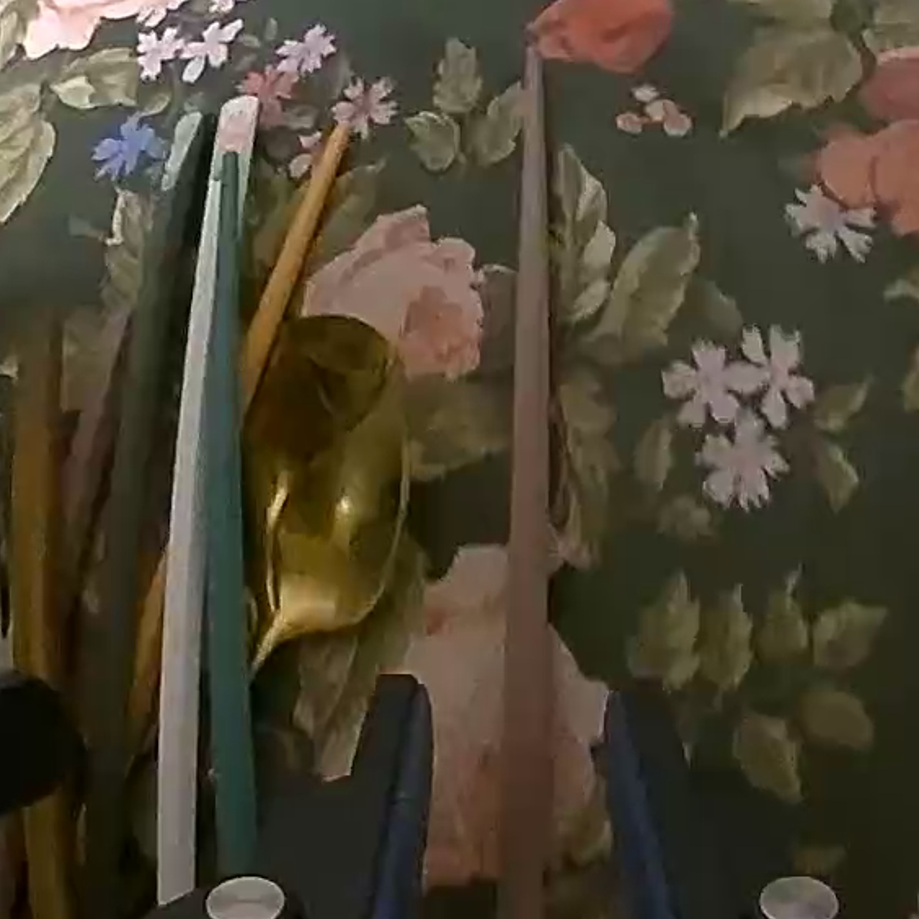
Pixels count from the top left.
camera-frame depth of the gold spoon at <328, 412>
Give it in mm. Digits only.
150
